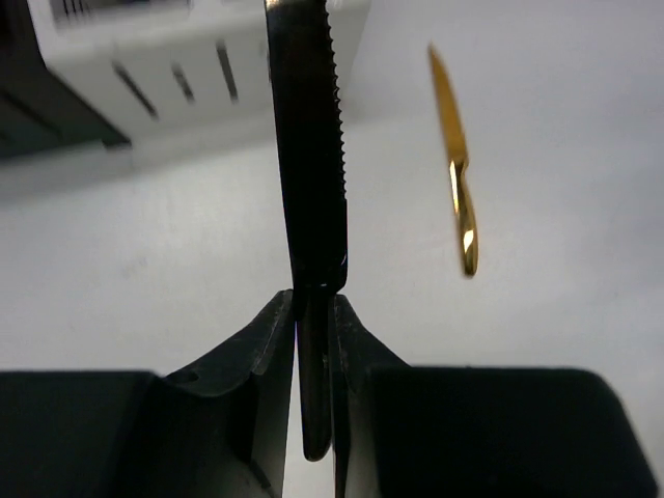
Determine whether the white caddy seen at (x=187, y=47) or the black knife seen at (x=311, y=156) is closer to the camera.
black knife
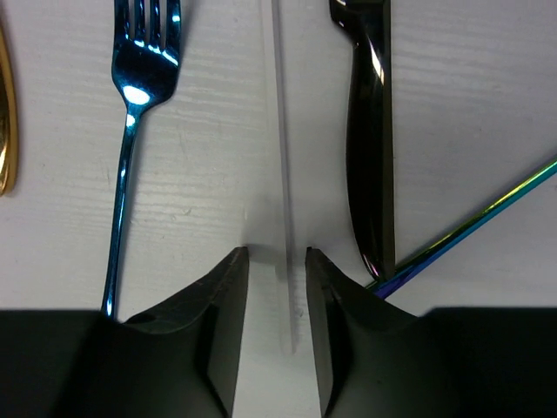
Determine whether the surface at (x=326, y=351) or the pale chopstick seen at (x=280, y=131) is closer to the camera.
surface at (x=326, y=351)
